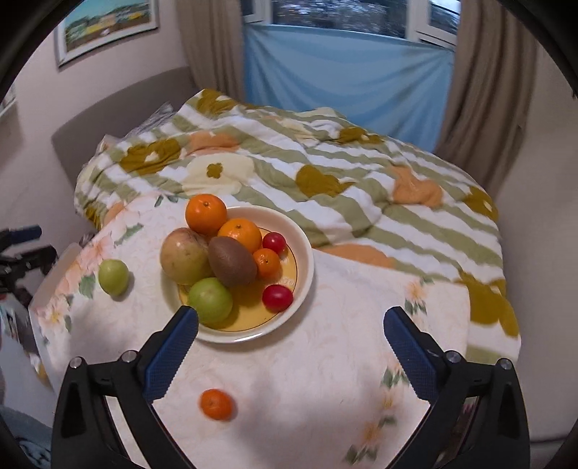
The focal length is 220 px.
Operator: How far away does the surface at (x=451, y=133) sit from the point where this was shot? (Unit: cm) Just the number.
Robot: 85
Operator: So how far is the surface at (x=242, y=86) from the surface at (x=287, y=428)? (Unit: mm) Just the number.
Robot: 1663
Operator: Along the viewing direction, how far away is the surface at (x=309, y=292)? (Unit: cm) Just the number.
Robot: 27
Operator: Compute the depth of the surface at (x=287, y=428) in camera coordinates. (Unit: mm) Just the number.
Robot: 172
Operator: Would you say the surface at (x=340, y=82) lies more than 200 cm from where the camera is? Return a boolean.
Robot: false
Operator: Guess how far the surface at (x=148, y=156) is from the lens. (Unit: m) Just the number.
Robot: 0.84
